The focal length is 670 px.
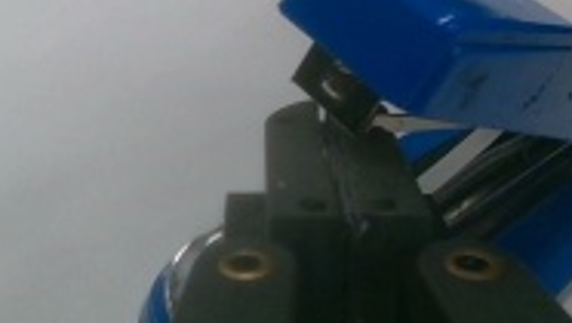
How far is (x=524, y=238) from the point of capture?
0.153 meters

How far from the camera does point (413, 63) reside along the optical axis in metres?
0.071

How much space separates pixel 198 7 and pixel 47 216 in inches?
3.68

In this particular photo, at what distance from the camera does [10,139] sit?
17.1 centimetres

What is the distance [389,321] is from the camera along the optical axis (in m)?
0.066

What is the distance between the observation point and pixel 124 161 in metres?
0.172

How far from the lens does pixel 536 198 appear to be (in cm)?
15.2

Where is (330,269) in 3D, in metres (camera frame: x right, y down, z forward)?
(0.004, 0.010, 0.065)

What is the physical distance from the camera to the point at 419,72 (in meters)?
0.071

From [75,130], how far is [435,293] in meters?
0.142

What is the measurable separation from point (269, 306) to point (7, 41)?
173 mm

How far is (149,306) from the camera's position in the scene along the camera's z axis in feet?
0.453

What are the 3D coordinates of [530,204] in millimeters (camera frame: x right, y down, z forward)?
(53, 9, 150)

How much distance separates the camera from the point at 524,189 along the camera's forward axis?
14.7 cm

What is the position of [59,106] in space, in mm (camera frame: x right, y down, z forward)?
(-63, -15, 181)

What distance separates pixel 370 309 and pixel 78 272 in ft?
0.328
